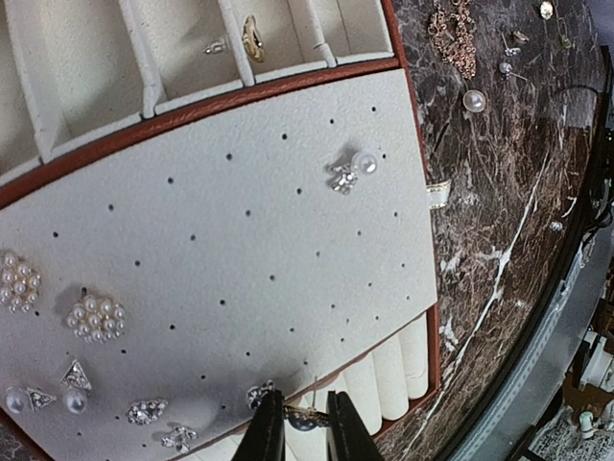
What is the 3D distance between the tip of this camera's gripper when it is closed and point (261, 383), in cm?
1.6

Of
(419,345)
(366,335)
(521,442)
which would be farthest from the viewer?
(521,442)

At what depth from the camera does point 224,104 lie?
7.1cm

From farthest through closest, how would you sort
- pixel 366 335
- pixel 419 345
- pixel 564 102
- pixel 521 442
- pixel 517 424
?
pixel 521 442, pixel 517 424, pixel 564 102, pixel 419 345, pixel 366 335

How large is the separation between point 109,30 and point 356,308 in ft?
0.368

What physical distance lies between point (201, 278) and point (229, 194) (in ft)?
0.069

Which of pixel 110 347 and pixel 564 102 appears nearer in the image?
pixel 110 347

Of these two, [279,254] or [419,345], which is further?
[419,345]

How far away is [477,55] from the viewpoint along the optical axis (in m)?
0.140

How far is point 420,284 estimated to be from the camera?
113mm

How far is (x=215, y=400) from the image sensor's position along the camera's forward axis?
0.282 ft

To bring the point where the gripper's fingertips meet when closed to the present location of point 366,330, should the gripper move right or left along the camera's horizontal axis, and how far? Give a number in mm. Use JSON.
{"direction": "right", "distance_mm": 20}

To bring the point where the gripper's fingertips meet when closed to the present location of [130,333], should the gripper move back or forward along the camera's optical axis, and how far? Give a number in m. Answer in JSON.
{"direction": "back", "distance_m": 0.022}

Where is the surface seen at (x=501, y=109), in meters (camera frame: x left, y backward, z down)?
(-0.119, -0.159, -0.072)

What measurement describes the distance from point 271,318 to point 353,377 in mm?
49

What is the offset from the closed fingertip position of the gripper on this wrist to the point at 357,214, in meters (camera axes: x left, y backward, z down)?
(-0.014, -0.001, -0.059)

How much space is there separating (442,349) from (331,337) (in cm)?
11.9

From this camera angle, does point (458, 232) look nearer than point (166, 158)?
No

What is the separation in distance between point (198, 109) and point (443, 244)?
13.4 centimetres

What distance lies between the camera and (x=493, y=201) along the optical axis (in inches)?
6.77

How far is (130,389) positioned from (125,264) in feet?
0.116

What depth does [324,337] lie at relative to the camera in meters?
0.099

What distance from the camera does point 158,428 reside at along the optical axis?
79 millimetres

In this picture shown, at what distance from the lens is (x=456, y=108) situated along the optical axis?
0.139 m

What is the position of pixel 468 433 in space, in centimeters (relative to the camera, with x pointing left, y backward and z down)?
(-17.4, -26.3, 20.7)

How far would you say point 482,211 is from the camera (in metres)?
0.167

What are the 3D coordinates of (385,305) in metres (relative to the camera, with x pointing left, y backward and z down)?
(-0.029, -0.108, 0.025)
